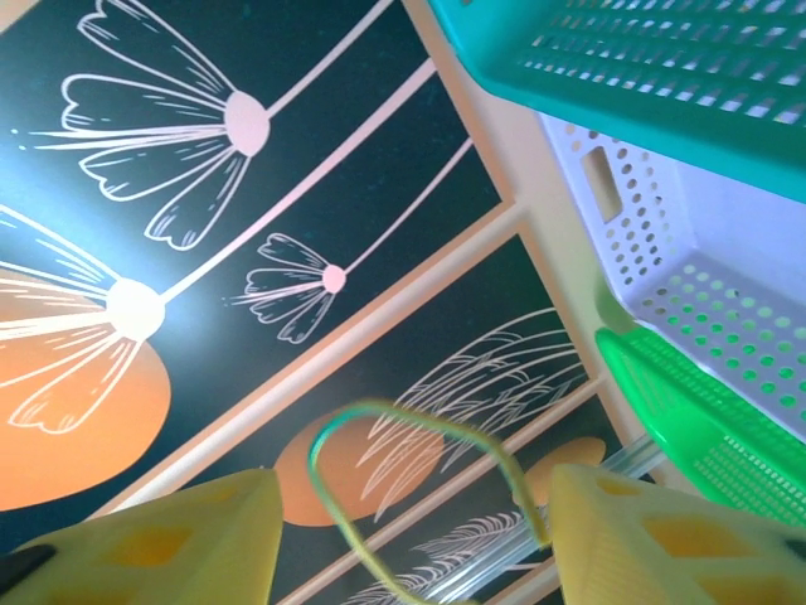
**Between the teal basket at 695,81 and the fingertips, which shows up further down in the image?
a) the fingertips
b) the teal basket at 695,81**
a

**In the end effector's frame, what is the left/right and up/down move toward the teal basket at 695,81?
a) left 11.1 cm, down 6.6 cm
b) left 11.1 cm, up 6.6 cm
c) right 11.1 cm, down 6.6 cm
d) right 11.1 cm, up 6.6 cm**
d

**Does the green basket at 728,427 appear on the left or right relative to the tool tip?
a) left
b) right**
b

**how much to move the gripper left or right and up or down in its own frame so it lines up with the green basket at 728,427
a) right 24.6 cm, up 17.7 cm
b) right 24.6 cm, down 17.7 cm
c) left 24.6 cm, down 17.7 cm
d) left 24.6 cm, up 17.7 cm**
b

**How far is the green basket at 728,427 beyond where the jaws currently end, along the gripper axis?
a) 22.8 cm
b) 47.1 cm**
a

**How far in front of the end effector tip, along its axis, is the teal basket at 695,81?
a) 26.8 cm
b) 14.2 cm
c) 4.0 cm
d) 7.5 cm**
b

